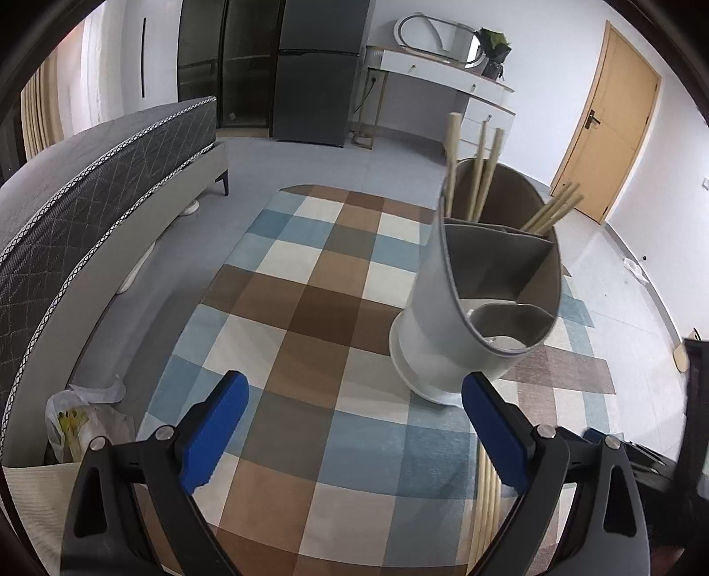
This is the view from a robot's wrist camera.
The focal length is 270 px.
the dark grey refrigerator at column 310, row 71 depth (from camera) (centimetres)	116
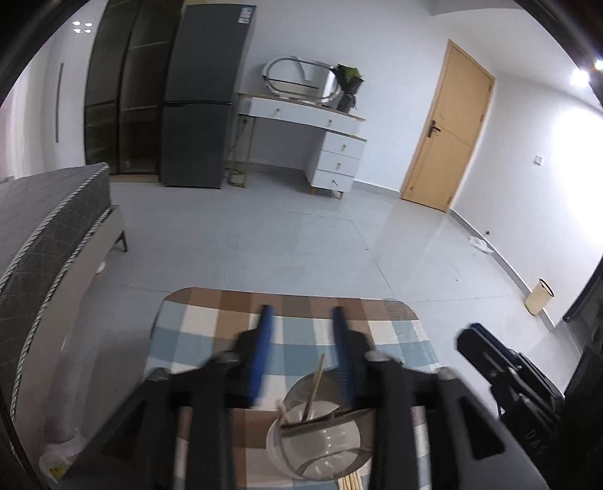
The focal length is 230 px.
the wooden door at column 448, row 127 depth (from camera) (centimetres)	199
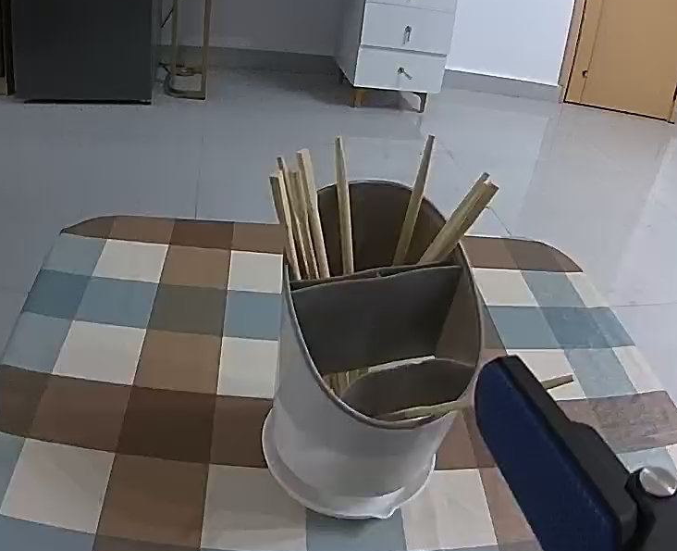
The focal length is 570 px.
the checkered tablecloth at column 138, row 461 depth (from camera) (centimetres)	35
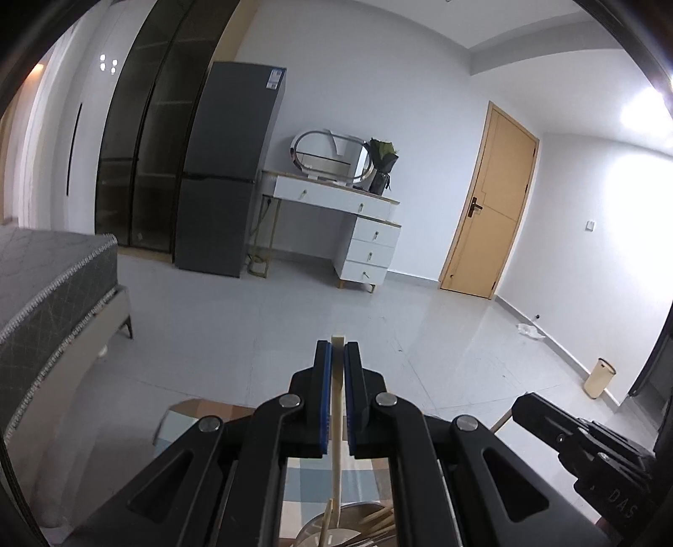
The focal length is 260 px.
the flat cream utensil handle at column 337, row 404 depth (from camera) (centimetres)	11
